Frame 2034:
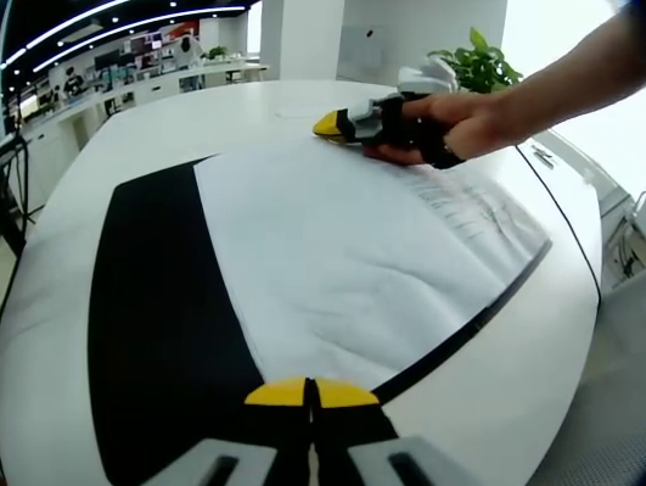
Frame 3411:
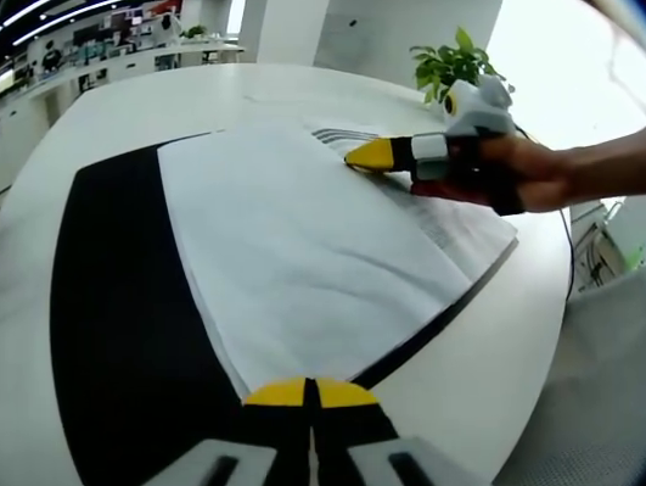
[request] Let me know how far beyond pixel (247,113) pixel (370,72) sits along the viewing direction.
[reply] 2167 millimetres
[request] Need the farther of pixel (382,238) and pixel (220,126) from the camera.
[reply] pixel (220,126)
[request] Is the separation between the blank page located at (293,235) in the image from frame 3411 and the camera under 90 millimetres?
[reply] nope
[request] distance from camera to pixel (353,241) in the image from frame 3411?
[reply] 191 millimetres
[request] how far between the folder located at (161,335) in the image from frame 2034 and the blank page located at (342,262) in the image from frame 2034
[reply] 129 millimetres
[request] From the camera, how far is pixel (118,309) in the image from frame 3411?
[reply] 113 millimetres
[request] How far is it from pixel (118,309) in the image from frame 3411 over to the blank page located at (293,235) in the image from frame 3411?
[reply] 130 millimetres
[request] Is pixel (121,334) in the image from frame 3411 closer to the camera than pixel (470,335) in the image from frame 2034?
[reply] yep
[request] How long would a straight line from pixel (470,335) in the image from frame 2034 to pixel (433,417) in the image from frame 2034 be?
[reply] 63 millimetres
